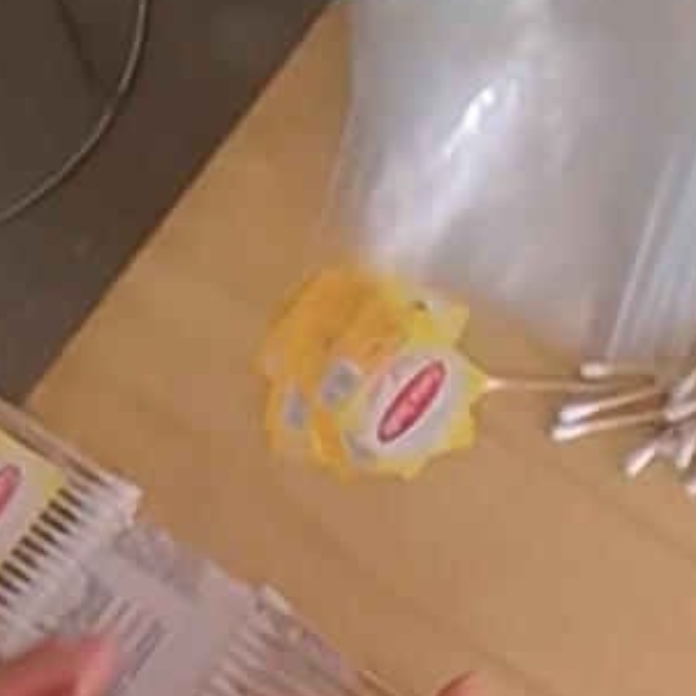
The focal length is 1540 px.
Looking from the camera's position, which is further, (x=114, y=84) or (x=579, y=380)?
(x=114, y=84)

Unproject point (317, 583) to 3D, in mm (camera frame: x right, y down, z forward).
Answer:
(-9, 67, 438)

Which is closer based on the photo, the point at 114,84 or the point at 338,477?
the point at 338,477

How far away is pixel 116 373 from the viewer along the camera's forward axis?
457 mm

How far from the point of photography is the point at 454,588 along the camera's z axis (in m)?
0.435

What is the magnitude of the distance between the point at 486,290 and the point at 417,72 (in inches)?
2.63

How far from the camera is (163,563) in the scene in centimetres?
43.9

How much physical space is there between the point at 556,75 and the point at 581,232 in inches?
1.81

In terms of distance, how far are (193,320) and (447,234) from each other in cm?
8.0

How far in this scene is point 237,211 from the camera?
46.6 cm

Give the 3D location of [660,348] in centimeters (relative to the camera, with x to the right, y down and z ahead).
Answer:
(9.1, 0.0, 44.6)

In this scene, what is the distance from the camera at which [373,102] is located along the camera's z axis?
1.494ft

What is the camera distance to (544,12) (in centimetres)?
44.6

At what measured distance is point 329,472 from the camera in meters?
0.445

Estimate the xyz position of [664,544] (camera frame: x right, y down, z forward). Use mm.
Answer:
(91, 56, 437)

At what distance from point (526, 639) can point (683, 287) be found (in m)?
0.110

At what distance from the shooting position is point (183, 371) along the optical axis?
0.458 m

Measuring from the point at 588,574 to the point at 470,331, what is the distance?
79mm

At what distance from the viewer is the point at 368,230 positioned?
45.6cm

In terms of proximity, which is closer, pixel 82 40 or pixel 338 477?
pixel 338 477
